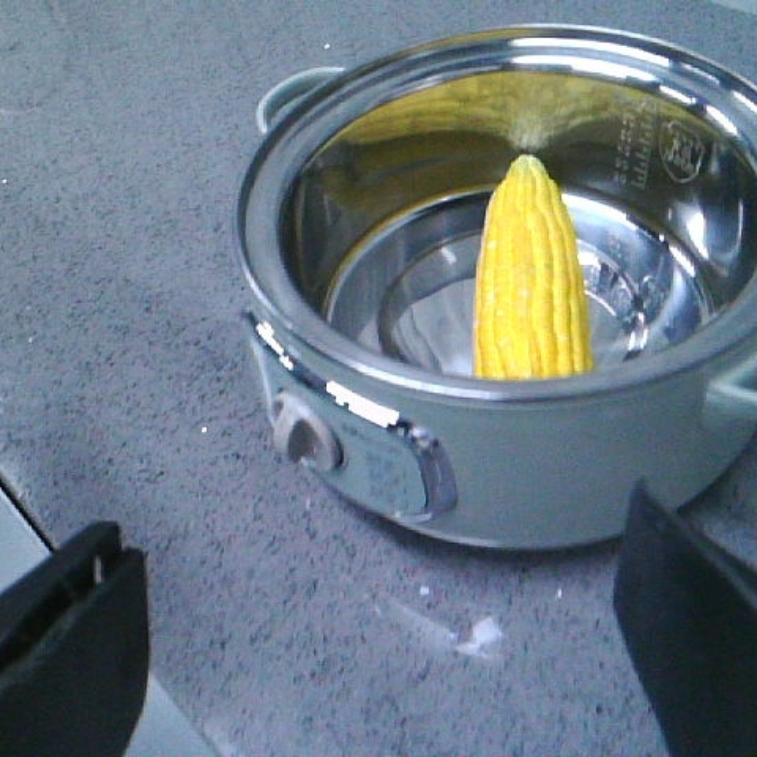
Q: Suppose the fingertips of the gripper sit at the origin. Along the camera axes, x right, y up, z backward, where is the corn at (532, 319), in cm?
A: (7.0, 4.9, -21.2)
